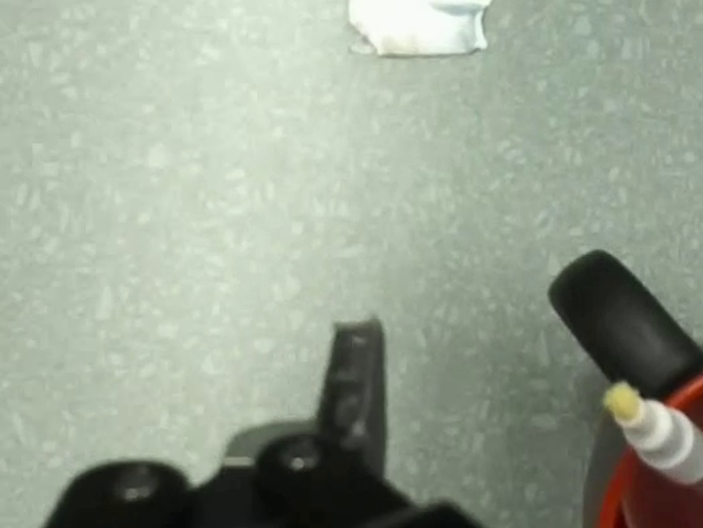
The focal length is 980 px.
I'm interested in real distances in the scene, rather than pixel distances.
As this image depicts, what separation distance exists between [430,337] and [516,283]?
0.091 ft

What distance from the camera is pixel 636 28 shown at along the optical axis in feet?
0.865

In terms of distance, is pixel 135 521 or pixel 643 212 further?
pixel 643 212

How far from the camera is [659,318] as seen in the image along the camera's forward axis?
20.5 centimetres

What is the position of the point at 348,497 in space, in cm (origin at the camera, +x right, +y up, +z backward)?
(0.0, -2.6, -11.1)

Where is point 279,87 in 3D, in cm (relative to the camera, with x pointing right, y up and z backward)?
(-2.0, 5.0, -27.9)

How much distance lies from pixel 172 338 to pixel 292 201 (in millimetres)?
51

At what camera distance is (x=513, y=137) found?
0.880ft

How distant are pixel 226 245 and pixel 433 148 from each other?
6.4 cm

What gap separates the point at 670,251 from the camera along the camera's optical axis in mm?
261

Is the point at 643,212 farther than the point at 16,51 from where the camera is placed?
No

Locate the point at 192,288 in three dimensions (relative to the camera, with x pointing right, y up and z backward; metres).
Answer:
(-0.045, -0.007, -0.281)

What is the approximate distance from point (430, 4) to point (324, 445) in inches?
7.05

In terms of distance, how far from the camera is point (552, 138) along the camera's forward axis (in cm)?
26.7

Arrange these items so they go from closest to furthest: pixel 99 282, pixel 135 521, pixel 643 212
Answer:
pixel 135 521
pixel 643 212
pixel 99 282

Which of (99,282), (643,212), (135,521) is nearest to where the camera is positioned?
(135,521)

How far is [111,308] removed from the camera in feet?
0.934

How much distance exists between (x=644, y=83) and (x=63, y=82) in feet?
0.540

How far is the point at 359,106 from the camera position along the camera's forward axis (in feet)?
0.902

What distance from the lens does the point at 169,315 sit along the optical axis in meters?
0.282

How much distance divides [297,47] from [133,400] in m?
0.110

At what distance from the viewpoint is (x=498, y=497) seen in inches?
10.50
